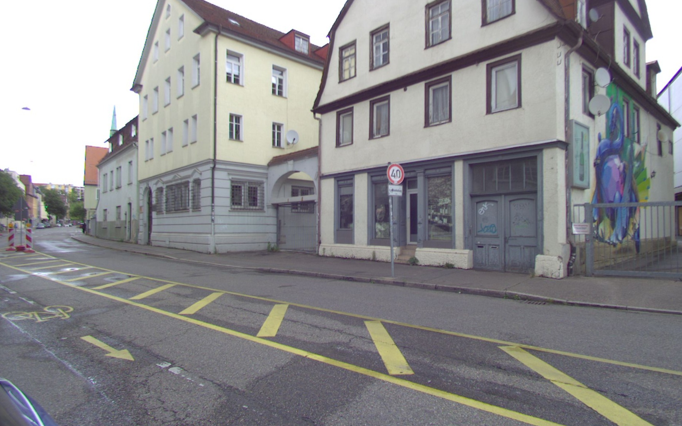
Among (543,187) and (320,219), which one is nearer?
(543,187)

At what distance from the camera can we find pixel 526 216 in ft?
38.1

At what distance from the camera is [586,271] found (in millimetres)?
10659

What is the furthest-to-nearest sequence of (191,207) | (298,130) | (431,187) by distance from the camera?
1. (191,207)
2. (298,130)
3. (431,187)

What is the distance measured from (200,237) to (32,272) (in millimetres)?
9675

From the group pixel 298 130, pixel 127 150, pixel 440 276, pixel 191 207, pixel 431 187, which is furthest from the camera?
pixel 127 150

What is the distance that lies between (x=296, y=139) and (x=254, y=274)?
7.82m

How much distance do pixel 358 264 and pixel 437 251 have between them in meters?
2.63

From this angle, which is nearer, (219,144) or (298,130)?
(298,130)

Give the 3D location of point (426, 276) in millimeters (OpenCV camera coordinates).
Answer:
(2229, 1595, 9996)

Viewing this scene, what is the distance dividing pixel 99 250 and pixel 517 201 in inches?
704

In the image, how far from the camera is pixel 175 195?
743 inches

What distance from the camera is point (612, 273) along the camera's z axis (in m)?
10.2

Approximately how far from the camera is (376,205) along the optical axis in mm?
13889

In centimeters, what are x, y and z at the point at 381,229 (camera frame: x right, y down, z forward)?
(144, 57, 1388)

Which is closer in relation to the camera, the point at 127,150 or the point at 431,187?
the point at 431,187

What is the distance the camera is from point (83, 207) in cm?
2719

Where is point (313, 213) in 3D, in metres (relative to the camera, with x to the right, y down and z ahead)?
(-1.13, 0.04, 15.97)

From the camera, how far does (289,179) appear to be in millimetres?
17082

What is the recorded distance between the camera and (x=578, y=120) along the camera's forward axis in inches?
628

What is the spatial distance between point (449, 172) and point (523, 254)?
4304mm

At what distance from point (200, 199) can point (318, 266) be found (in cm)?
1064

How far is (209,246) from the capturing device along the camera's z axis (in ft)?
63.2
